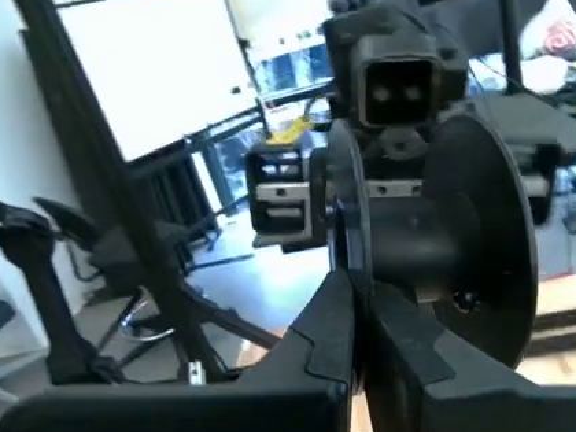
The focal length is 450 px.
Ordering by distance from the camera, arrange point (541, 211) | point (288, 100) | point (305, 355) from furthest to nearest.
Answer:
point (288, 100) → point (541, 211) → point (305, 355)

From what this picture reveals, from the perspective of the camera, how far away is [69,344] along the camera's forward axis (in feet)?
2.63

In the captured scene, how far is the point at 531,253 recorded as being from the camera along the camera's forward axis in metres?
0.11

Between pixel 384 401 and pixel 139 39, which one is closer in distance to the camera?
pixel 384 401

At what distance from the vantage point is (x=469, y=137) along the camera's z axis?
12.9 centimetres

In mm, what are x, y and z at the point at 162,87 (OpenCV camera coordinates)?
(-764, -791, 2753)

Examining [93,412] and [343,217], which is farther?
[343,217]

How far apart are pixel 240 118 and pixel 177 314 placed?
258.0cm

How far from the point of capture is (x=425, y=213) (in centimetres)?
13.1

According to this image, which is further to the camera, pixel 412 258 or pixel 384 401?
pixel 412 258

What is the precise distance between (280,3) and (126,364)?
2.48 metres

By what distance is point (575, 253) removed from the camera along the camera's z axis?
2100 mm

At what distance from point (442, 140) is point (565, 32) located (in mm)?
3061

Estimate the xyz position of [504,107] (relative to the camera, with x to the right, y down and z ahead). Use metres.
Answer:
(0.585, -0.293, 1.162)

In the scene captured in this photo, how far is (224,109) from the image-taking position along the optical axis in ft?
10.03

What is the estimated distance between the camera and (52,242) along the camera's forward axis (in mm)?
777

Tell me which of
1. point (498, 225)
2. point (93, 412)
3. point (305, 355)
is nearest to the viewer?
point (93, 412)

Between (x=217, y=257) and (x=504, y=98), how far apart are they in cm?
236.3

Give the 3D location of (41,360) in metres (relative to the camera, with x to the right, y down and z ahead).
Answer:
(-1.398, 0.820, 2.583)

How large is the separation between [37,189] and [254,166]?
2943 mm

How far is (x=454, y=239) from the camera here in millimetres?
126

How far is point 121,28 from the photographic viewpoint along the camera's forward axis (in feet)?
8.33

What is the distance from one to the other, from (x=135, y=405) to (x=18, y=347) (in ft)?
9.69
